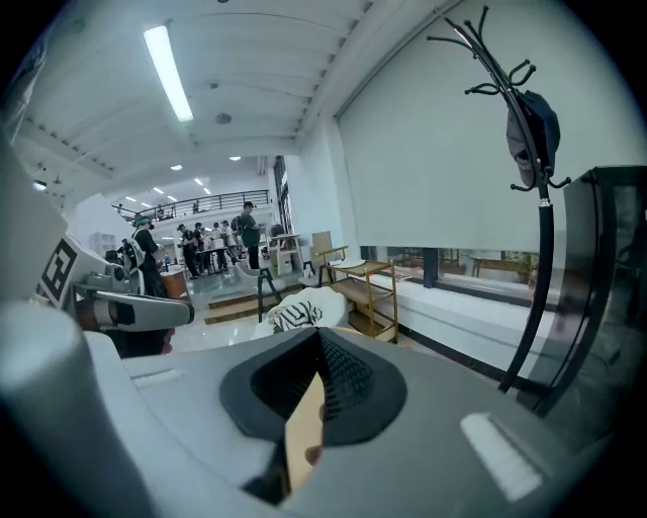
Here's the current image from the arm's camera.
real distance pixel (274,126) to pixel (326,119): 97cm.
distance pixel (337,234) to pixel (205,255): 422cm.
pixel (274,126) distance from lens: 202cm.
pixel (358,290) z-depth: 124cm.
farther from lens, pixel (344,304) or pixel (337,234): Pixel (337,234).
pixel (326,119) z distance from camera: 163cm.
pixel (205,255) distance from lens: 396cm.
